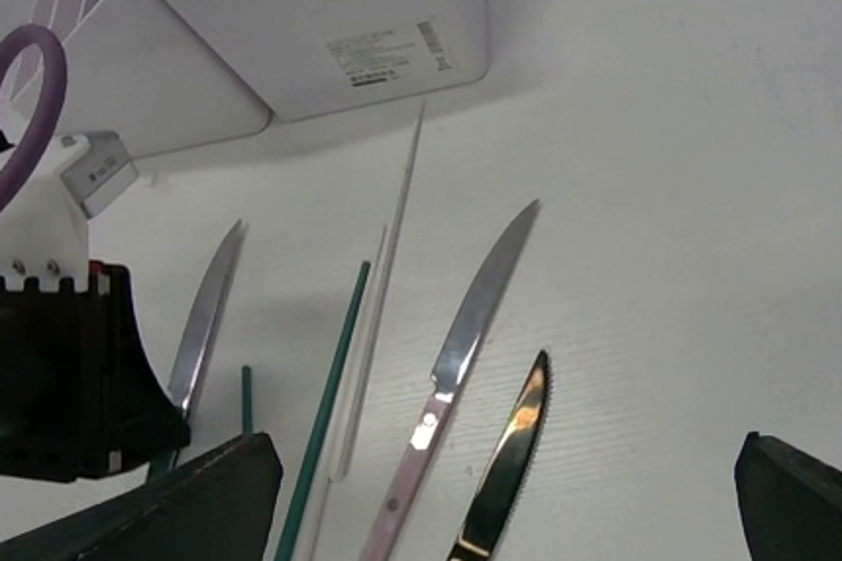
(1) Find: distance between gripper tips and the white organiser box at pixel 348,4. Answer in inches.
Solution: 12.9
(2) Quick one: depth of the dark serrated knife at pixel 505,473? Answer in inches.
Solution: 14.6
